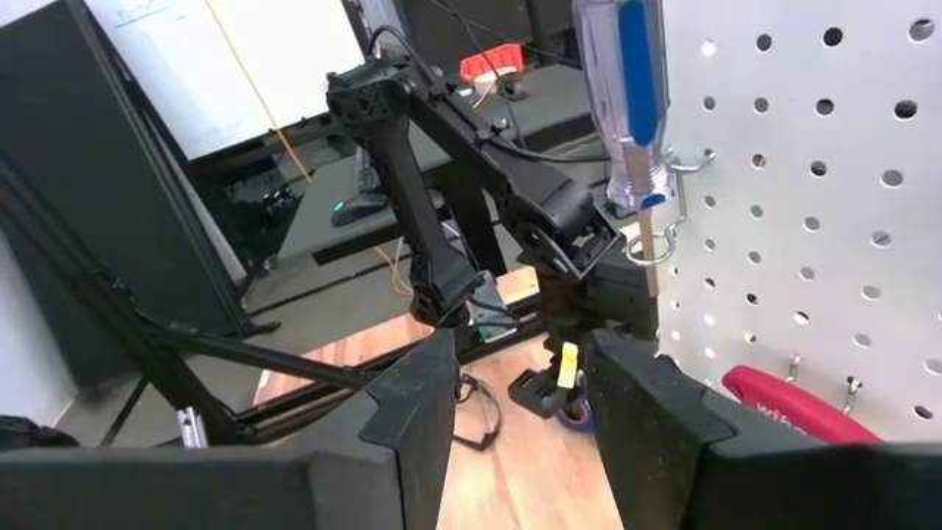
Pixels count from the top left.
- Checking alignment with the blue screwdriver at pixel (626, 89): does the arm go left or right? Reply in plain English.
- Right!
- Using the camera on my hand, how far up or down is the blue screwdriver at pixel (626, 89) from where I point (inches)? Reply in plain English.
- Should be 2.2 inches up.
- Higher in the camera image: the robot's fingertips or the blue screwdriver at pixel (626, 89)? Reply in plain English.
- The blue screwdriver at pixel (626, 89) is higher in the camera image.
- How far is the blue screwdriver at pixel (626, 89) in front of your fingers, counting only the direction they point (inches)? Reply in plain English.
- Roughly 3.5 inches ahead of the tips.
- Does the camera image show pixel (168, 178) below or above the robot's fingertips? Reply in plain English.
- In the camera image, pixel (168, 178) is above the robot's fingertips.
